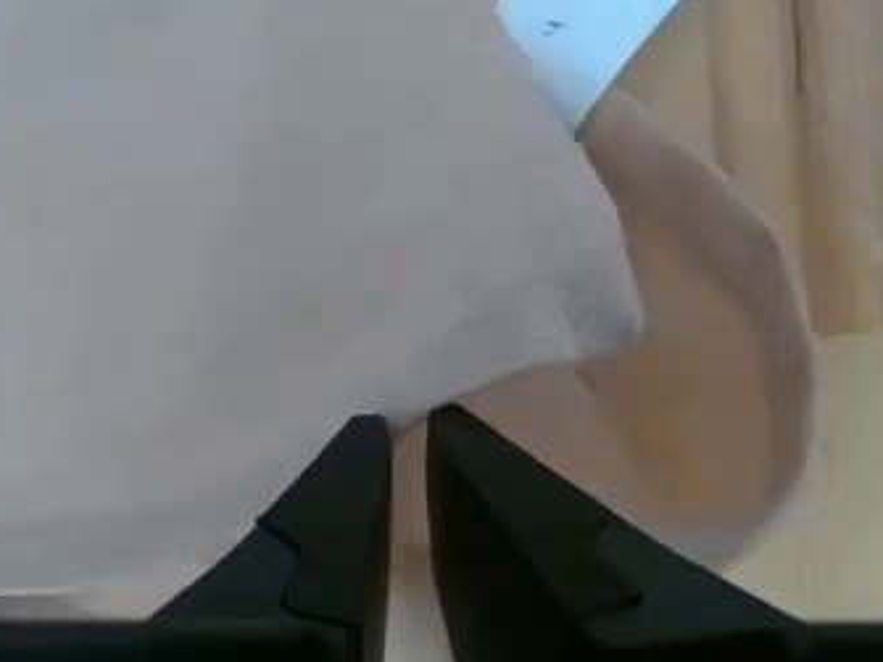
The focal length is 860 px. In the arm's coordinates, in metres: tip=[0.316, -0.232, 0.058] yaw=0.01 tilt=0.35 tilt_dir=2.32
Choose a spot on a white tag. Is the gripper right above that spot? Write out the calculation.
White tag: at (599, 11)
Going straight down, the gripper lands at: (453, 381)
Gap right in the image ~ 0.025 m
Gap up in the image ~ 0.067 m
Image right, in the arm's axes = (cos(yaw), sin(yaw)) = (cos(0.01), sin(0.01)) = (1.000, 0.010)
Image up, in the arm's axes = (-sin(yaw), cos(yaw)) = (-0.010, 1.000)
Move = gap right * image right + gap up * image up = 0.025 * (1.000, 0.010) + 0.067 * (-0.010, 1.000) = (0.024, 0.067) m
Goal = tip + move = (0.316, -0.232) + (0.024, 0.067) = (0.340, -0.165) m
Distance to move = sqrt(0.024**2 + 0.067**2) = 0.071 m
Lined up (within 0.02 m)? 0.071 >= 0.02, so no
